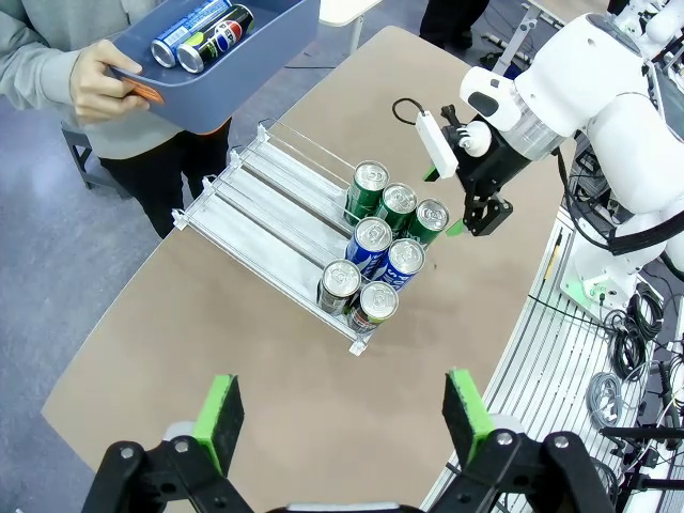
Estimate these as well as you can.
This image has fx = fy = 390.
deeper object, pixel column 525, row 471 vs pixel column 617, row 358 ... pixel column 617, row 358
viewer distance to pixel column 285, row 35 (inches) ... 17.6
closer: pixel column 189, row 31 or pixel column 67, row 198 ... pixel column 189, row 31
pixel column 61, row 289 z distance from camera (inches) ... 53.3
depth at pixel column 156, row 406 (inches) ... 20.3
